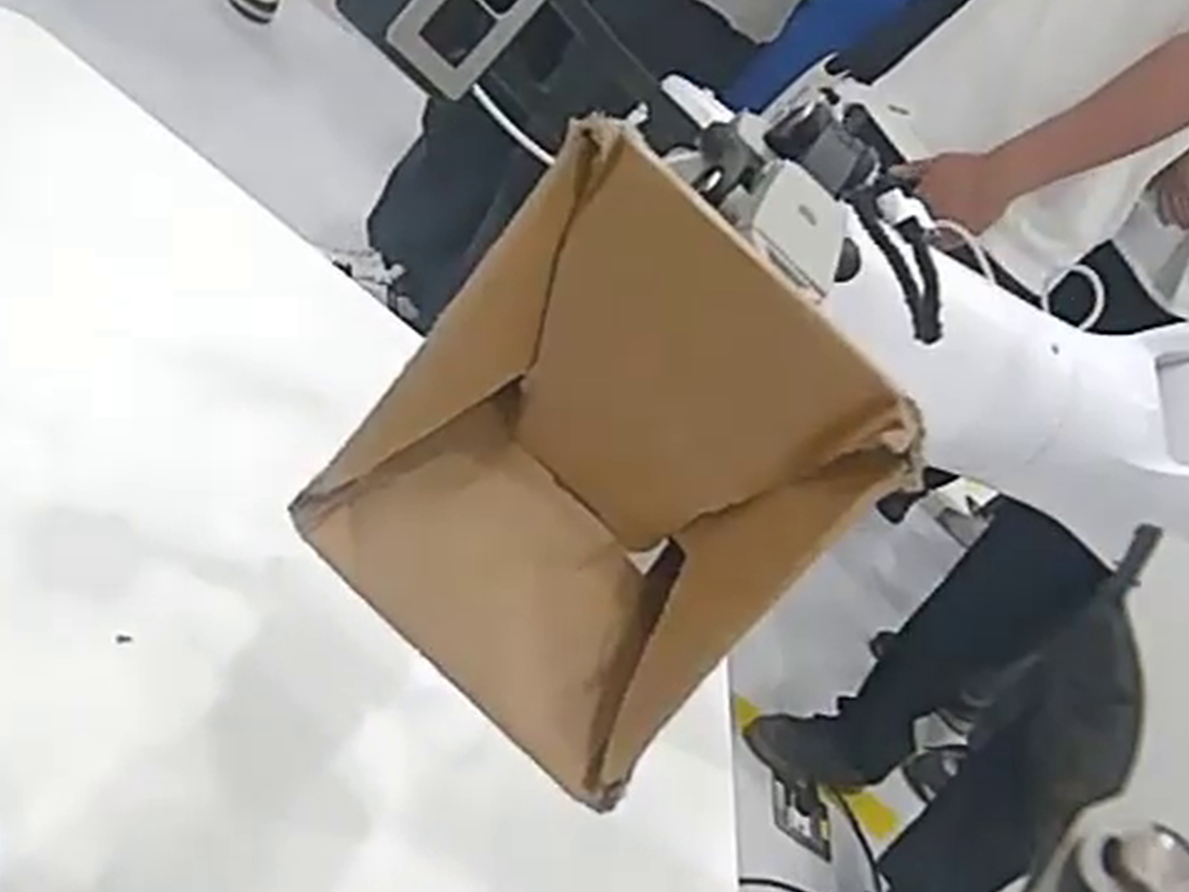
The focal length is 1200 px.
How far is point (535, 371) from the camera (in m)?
0.214
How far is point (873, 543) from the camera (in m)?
2.859
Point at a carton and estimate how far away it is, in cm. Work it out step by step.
Position in the image: (590, 463)
Endpoints: (424, 655), (772, 269)
Span in pixels = sqrt((772 - 424)^2 + (655 - 269)^2) = 520 px
Real span: about 8.7 cm
Depth = focal length * real span / span in pixels = 1200 * 8.7 / 520 = 20.1 cm
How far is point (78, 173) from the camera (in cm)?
62.9
